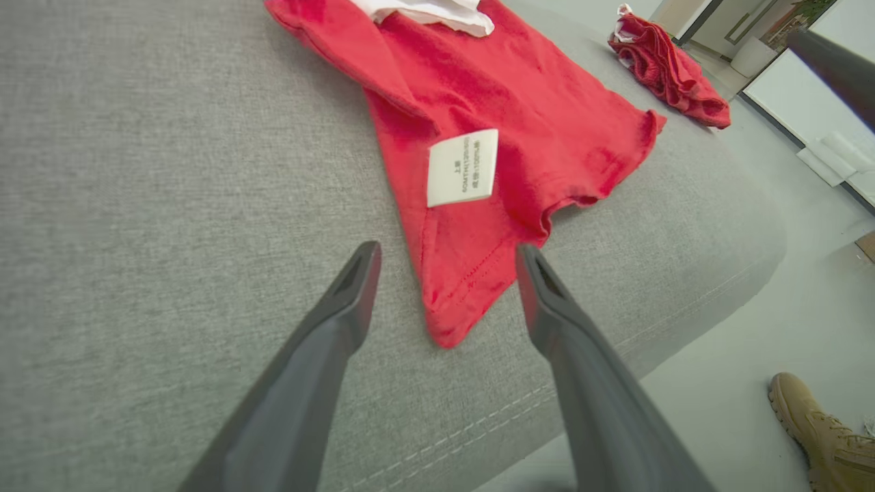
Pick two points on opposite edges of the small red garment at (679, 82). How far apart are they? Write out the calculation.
Actual size ≈ 19.9 cm
Edge pixels: (618, 23), (725, 127)
Size in pixels = sqrt((725 - 618)^2 + (127 - 23)^2) = 149 px
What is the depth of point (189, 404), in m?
0.095
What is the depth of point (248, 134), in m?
0.138
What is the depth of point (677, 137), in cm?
35.7
